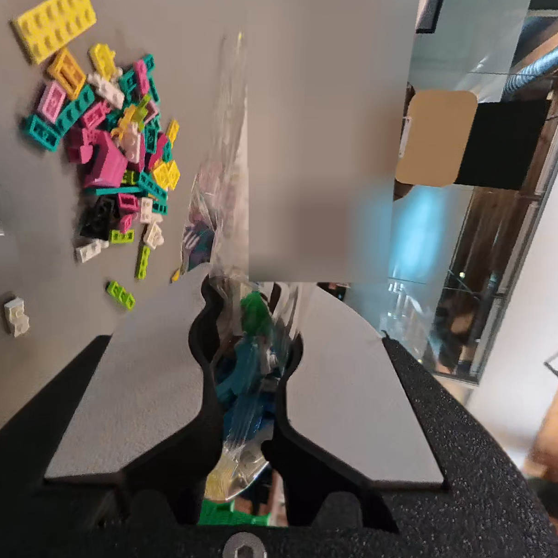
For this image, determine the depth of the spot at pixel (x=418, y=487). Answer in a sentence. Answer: The depth of the spot at pixel (x=418, y=487) is 0.06 m.
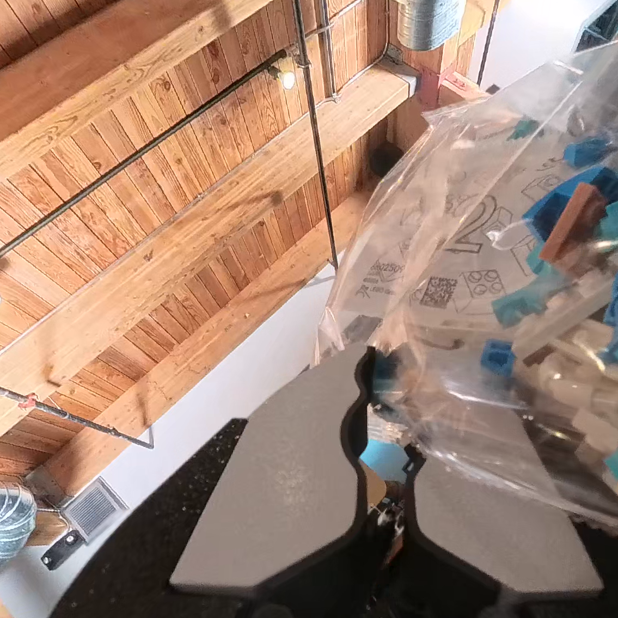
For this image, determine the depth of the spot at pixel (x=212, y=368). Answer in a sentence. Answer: The depth of the spot at pixel (x=212, y=368) is 4.34 m.
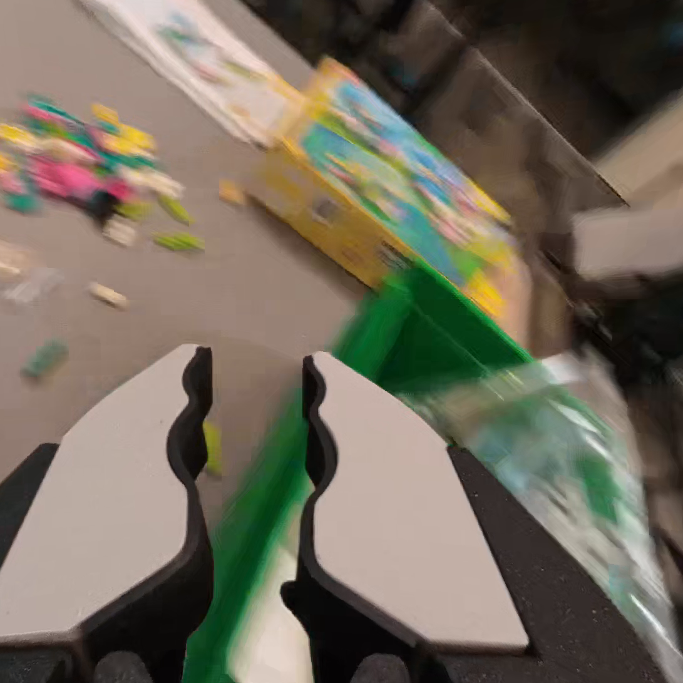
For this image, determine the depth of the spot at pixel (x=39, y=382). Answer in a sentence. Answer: The depth of the spot at pixel (x=39, y=382) is 0.27 m.
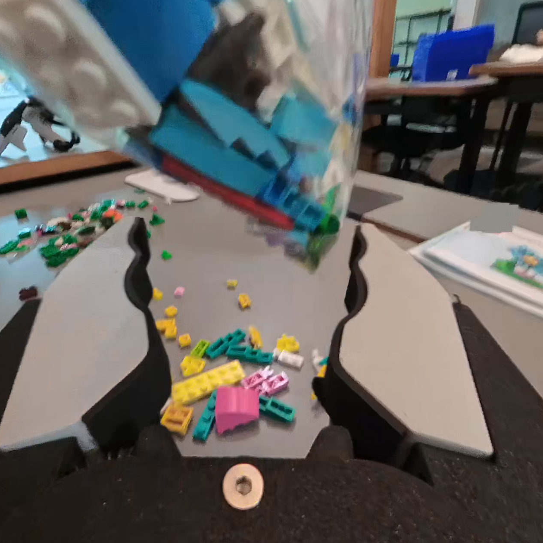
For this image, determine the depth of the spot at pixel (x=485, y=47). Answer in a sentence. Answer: The depth of the spot at pixel (x=485, y=47) is 1.72 m.
